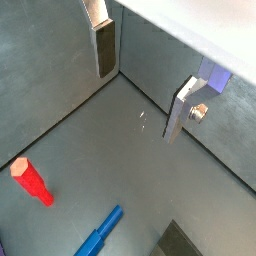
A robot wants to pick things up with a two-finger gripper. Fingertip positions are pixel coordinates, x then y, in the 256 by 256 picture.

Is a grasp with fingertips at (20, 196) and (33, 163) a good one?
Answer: Yes

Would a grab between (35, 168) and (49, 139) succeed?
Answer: No

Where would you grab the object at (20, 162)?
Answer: [[16, 196], [43, 163]]

